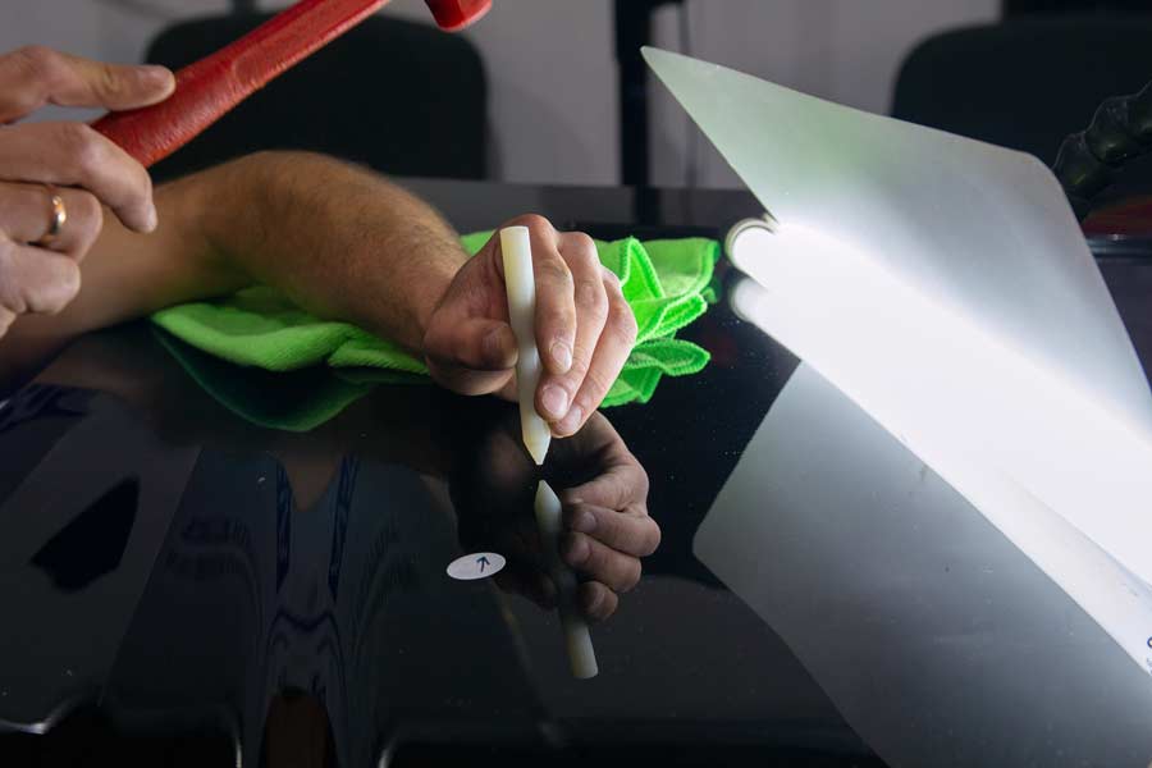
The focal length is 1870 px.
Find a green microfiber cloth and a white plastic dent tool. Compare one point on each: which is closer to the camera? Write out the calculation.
Green microfiber cloth: pixel (375, 359), depth ≈ 112.0 cm
White plastic dent tool: pixel (524, 334), depth ≈ 97.6 cm
Compare the depths: 97.6 < 112.0
Answer: white plastic dent tool
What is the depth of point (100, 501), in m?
0.934
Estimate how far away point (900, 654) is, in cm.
81.9
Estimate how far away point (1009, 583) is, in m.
0.874
